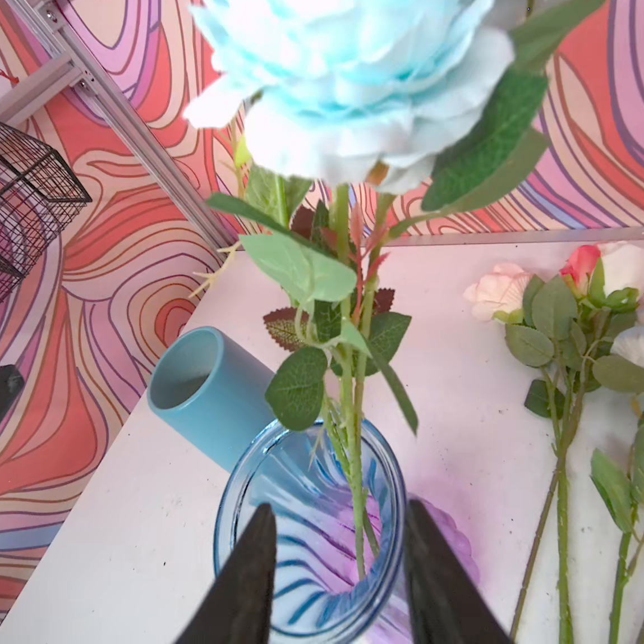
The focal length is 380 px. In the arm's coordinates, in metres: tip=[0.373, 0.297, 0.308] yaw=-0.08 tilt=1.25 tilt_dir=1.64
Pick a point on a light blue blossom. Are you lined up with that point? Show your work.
Light blue blossom: at (341, 70)
Spot straight below the gripper: (486, 629)
Offset right in the image ≈ 0.036 m, after correcting for the viewing angle (in raw pixels, the point is left of the landing spot)
Offset up in the image ≈ 0.051 m
Image right, in the arm's axes = (cos(yaw), sin(yaw)) = (cos(-0.08), sin(-0.08)) = (0.997, -0.080)
Image up, in the arm's axes = (-sin(yaw), cos(yaw)) = (0.080, 0.997)
Move = offset right × image right + offset up × image up = 0.036 × (0.997, -0.080) + 0.051 × (0.080, 0.997) = (0.040, 0.048) m
Goal = tip + move = (0.373, 0.297) + (0.040, 0.048) = (0.413, 0.345) m
Distance to move = √(0.040² + 0.048²) = 0.062 m
Lined up (within 0.02 m)? 0.062 ≥ 0.02, so no
